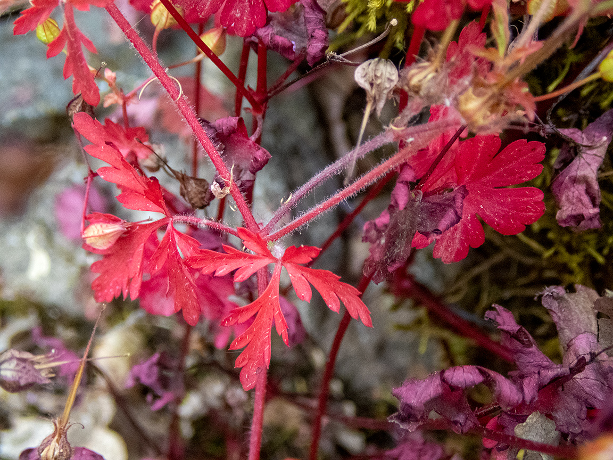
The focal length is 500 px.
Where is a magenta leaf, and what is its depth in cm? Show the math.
Position in the image: (489, 192)
Edges: (441, 258), (527, 141)
Size in pixels = √((527 − 441)² + (258 − 141)²) = 145 px
Real size ≈ 2.7 cm
Depth = focal length × real size ÷ size in pixels = 500 × 2.7 ÷ 145 = 9.3 cm
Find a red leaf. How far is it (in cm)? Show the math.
Position in the image: (271, 294)
Edges: (187, 263), (365, 305)
Size in pixels = √((365 − 187)² + (305 − 263)²) = 183 px
Real size ≈ 3.2 cm
Depth = focal length × real size ÷ size in pixels = 500 × 3.2 ÷ 183 = 8.7 cm
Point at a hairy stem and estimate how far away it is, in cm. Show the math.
Position in the image: (374, 144)
Edges: (262, 232), (453, 121)
Size in pixels = √((453 − 262)² + (232 − 121)²) = 221 px
Real size ≈ 3.6 cm
Depth = focal length × real size ÷ size in pixels = 500 × 3.6 ÷ 221 = 8.1 cm
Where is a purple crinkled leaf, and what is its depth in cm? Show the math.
Position in the image: (450, 396)
Edges: (391, 417), (515, 386)
Size in pixels = √((515 − 391)² + (417 − 386)²) = 128 px
Real size ≈ 2.3 cm
Depth = focal length × real size ÷ size in pixels = 500 × 2.3 ÷ 128 = 9.0 cm
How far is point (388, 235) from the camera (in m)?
0.086
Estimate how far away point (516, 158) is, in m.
0.092
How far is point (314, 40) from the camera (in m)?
0.098
